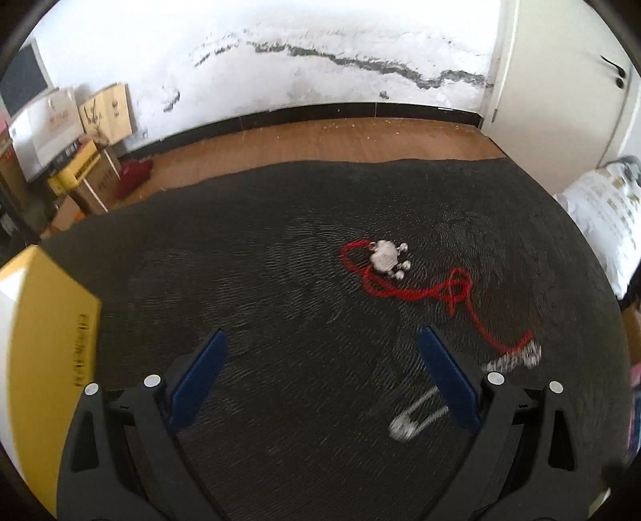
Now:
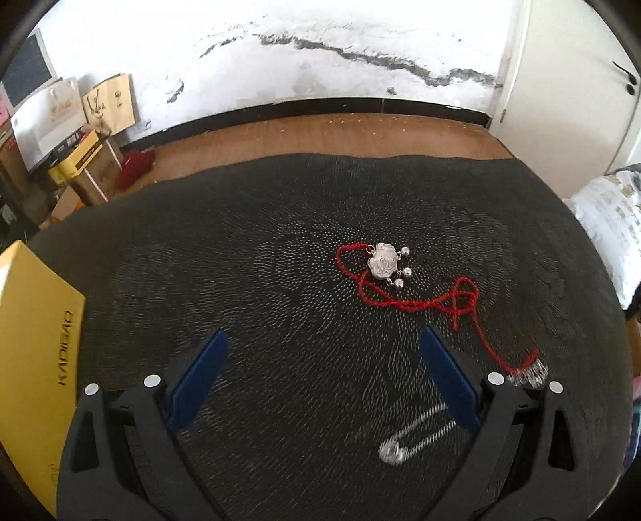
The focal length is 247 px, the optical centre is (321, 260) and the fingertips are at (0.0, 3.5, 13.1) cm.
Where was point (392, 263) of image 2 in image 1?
[392, 258]
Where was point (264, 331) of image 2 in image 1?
[279, 323]
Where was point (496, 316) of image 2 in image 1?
[489, 303]
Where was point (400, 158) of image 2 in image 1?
[396, 162]
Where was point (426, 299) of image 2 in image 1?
[424, 289]
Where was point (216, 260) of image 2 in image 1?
[229, 261]
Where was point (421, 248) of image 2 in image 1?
[418, 244]
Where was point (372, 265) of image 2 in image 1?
[374, 260]
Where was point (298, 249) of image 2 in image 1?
[306, 249]
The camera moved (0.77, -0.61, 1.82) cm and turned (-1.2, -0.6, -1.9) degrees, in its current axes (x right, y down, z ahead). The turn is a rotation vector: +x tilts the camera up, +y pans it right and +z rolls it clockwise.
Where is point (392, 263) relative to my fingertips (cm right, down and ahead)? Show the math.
Same point in image 1: (392, 258)
Lens distortion: small
With the camera's turn undone = (392, 258) rotated by (1.2, 0.6, 1.9) degrees = (395, 255)
Shift in y = 255 - 263 = -8 px, too small to triangulate
Depth ≈ 17.6 cm
Right of the camera = (x - centre x) × depth / focal length = (392 - 321) × 17.6 / 247 = 5.1 cm
Down from the camera = (y - centre y) × depth / focal length = (263 - 260) × 17.6 / 247 = 0.2 cm
Offset = (right, down, depth) - fingertips = (5.1, 0.2, 17.6) - (0.0, 3.5, 13.1) = (5.1, -3.3, 4.5) cm
Between the fingers? no
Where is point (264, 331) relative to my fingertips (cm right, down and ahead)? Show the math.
Same point in image 1: (279, 323)
Lens distortion: small
With the camera's turn undone = (279, 323) rotated by (1.2, 0.6, 1.9) degrees = (280, 316)
Shift in x = 280 - 264 = 16 px
Pixels from centre = 280 - 321 = -41 px
Depth = (focal length × move right - pixels from centre × move ahead) / shift = (247 × 0.77 - (-41) × 1.82) / 16 = (190.19 - (-74.62)) / 16 = 264.81 / 16 = 16.6 cm
Right of the camera ≈ -4.0 cm
Down from the camera ≈ 5.0 cm
Offset = (right, down, depth) - fingertips = (-4.0, 5.0, 16.6) - (0.0, 3.5, 13.1) = (-4.0, 1.5, 3.5) cm
Between the fingers? no
